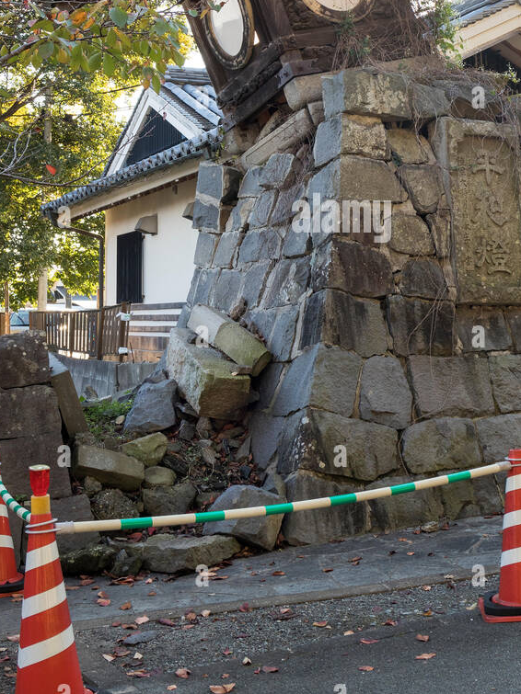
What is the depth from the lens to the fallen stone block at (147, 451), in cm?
729.3
